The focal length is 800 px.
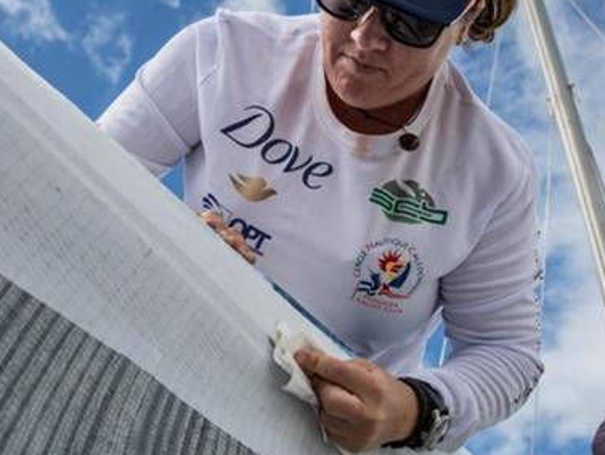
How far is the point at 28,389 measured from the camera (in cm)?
42

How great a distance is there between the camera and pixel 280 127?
3.23ft

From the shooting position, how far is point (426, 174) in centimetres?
97

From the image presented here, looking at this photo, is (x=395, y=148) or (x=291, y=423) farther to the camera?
(x=395, y=148)

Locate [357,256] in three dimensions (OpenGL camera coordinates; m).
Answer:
(0.07, -0.03, -0.95)

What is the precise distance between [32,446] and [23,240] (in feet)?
0.37

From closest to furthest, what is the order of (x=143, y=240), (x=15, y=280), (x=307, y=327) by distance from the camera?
(x=15, y=280)
(x=143, y=240)
(x=307, y=327)

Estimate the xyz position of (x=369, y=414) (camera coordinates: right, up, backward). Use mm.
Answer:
(55, -150, -642)

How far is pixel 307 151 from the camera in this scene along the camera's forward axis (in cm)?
98

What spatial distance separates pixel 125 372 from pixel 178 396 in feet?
0.16

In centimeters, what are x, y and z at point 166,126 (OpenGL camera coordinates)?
(-17, 13, -102)

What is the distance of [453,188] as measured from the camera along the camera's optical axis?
3.19ft

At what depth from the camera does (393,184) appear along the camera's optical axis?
0.96 meters

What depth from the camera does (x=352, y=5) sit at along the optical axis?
3.06 ft

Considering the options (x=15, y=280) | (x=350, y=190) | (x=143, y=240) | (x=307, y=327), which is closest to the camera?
(x=15, y=280)

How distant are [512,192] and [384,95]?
205mm

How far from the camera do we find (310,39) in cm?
102

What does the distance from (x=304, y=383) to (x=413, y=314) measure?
1.32 ft

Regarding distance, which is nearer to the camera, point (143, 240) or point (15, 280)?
point (15, 280)

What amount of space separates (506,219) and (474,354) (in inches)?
6.9

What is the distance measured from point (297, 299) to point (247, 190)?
0.48 feet

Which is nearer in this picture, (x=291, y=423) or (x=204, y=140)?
(x=291, y=423)

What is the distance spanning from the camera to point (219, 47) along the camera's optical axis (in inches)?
39.5
